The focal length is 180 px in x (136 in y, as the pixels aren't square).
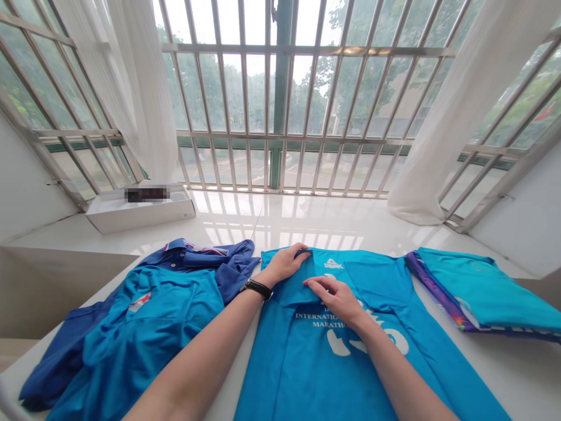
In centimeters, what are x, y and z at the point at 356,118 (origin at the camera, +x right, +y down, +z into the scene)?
(37.7, -60.3, 90.1)

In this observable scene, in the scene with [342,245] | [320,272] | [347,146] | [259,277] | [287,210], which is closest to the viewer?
[259,277]

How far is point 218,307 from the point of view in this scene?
0.34 m

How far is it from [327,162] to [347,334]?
3.161 feet

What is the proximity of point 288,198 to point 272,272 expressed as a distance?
859 millimetres

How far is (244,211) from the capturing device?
1319mm

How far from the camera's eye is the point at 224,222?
1456mm

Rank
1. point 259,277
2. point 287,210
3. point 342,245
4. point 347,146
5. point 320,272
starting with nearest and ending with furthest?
point 259,277, point 320,272, point 347,146, point 287,210, point 342,245

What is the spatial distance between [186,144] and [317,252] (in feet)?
3.41

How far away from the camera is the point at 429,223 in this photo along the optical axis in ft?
2.85

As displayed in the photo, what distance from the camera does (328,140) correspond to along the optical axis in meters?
0.93

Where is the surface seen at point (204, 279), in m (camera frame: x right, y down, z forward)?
(-0.170, 0.202, 0.401)

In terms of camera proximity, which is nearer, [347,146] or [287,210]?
[347,146]

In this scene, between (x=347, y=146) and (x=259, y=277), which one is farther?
(x=347, y=146)

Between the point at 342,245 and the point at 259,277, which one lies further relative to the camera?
the point at 342,245

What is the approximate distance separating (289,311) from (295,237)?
1.09 metres

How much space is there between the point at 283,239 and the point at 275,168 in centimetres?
73.5

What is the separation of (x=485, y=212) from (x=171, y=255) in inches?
44.76

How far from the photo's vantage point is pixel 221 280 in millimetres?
387

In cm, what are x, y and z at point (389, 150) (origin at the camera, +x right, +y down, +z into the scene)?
(59.8, -43.1, 99.5)

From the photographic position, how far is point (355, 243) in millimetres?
1430

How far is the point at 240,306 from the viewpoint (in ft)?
1.00

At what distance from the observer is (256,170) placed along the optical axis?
260.8 centimetres
